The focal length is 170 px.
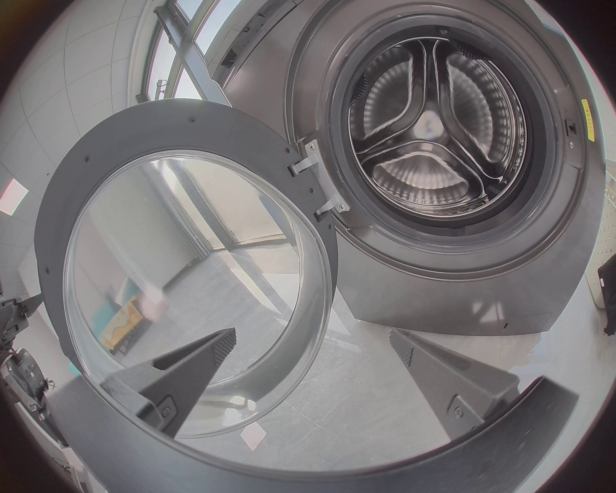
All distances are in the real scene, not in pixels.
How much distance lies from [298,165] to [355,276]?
26.3 centimetres

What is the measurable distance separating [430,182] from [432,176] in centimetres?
2.0

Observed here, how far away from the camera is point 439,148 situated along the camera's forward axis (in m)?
0.321

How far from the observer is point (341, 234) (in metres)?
0.308

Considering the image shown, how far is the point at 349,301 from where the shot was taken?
0.453 meters

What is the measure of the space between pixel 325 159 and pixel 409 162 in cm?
32.4

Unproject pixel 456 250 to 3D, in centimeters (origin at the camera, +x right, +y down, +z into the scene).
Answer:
(22.7, 0.6, 20.4)

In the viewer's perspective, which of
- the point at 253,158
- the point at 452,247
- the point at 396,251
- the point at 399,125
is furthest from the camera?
the point at 399,125

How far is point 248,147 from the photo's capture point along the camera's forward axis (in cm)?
17.4

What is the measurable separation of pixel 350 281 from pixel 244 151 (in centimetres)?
34.0

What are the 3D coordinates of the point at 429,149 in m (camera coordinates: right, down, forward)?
(0.319, -0.258, 0.340)

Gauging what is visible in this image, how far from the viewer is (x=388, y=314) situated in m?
0.395

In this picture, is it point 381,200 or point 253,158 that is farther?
point 381,200

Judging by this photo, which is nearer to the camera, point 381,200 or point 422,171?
point 381,200

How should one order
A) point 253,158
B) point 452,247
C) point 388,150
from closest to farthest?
point 253,158
point 452,247
point 388,150

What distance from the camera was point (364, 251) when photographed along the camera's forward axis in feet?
1.011

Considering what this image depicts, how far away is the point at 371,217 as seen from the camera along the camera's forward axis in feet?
0.840

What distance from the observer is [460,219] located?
0.707 feet

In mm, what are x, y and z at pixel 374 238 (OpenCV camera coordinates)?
(117, -14, 284)

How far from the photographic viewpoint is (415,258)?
0.259m

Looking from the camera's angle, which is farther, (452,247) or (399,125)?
(399,125)

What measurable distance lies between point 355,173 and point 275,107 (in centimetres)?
16.4

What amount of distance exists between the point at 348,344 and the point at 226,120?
596mm
